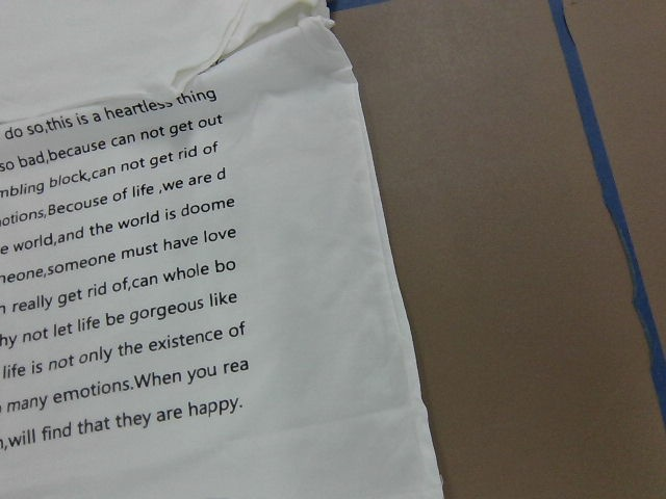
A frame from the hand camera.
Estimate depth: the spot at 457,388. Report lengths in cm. 29.3 cm
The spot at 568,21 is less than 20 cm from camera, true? nope
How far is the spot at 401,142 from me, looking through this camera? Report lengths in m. 0.338 m
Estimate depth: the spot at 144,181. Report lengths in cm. 35.3 cm
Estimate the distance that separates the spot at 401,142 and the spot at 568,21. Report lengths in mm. 151 mm
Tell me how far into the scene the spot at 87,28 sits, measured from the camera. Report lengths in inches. 15.5 in
